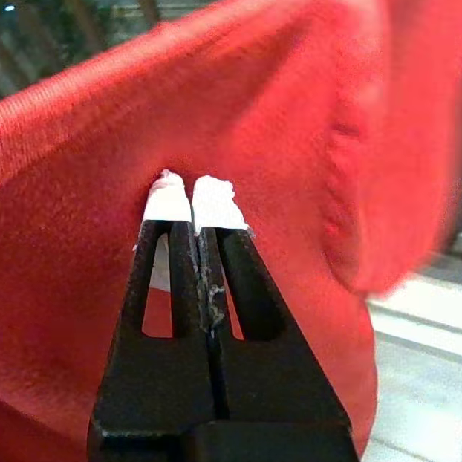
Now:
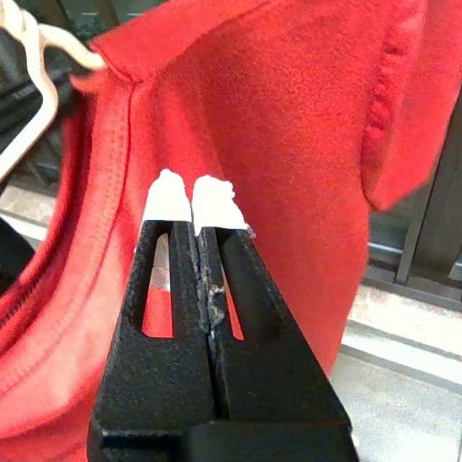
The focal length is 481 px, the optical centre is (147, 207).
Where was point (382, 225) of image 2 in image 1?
hidden
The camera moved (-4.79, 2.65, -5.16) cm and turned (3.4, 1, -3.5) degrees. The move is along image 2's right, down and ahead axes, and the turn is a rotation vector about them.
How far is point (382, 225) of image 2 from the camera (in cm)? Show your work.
Match in image 1: hidden, so can't triangulate
Estimated depth: about 93.1 cm
